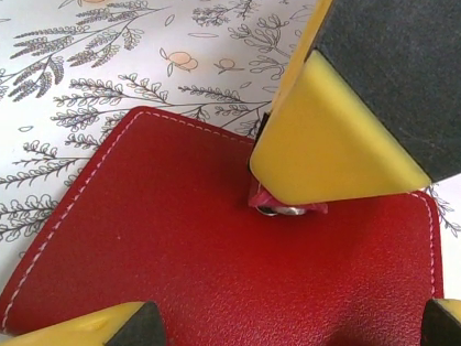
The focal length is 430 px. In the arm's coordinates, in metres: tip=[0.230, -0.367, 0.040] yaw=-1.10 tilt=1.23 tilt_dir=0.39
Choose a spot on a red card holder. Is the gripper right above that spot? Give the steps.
Red card holder: at (292, 315)
Going straight down, the gripper lands at: (282, 341)
Error right in the image: about 0.003 m
Error up in the image: about 0.006 m
Image right, in the arm's axes = (cos(yaw), sin(yaw)) = (cos(-1.10), sin(-1.10)) = (0.454, -0.891)
Image up, in the arm's axes = (-sin(yaw), cos(yaw)) = (0.891, 0.454)
Move = error right * image right + error up * image up = 0.003 * (0.454, -0.891) + 0.006 * (0.891, 0.454) = (0.007, 0.000) m
New position = tip + move = (0.230, -0.367) + (0.007, 0.000) = (0.237, -0.367) m
Distance to move = sqrt(0.007^2 + 0.000^2) = 0.007 m
Lined up (within 0.02 m)? 0.007 < 0.02, so yes
